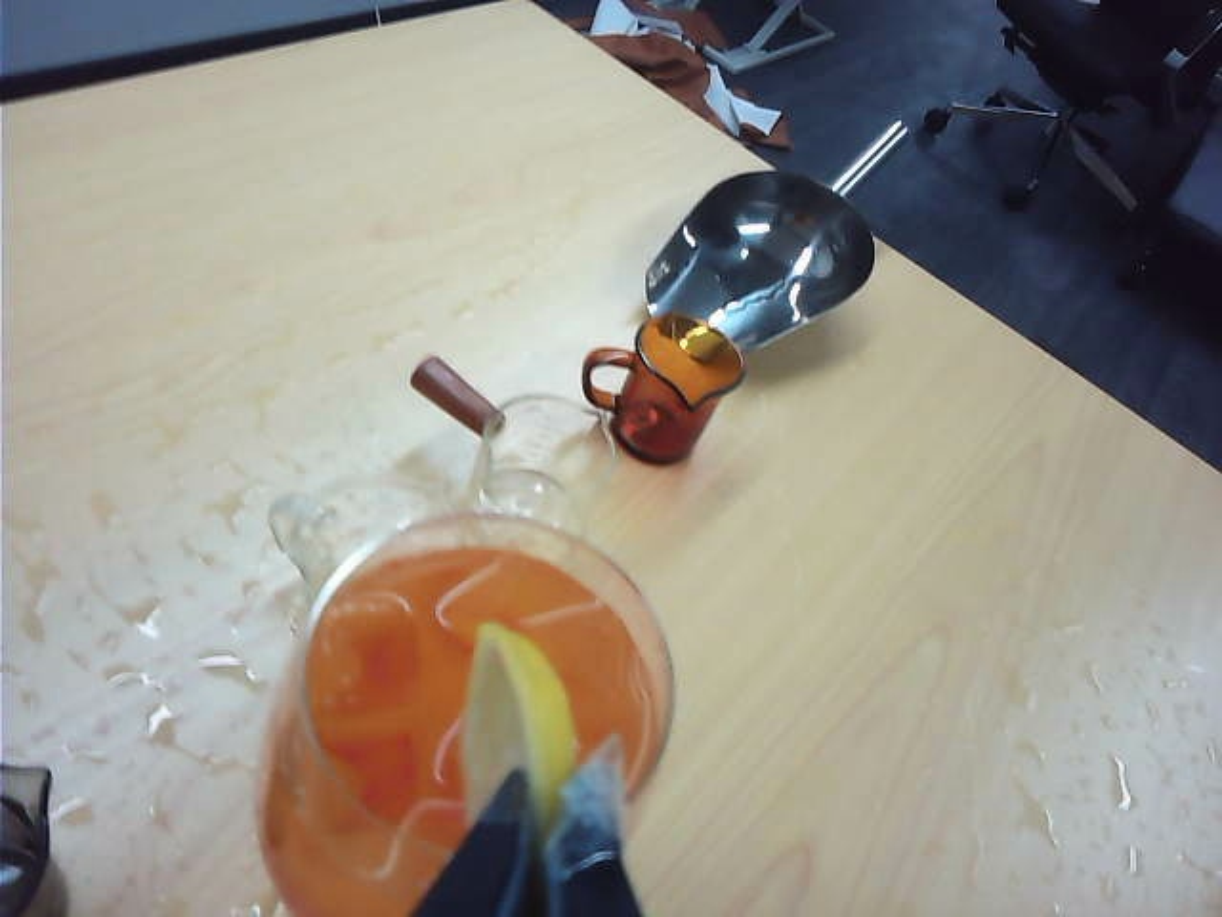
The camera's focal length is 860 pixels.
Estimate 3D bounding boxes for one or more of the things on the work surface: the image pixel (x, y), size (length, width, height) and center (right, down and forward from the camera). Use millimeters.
1. small amber glass pitcher: [680, 367], [72, 51, 61], [23, -36, 457] mm

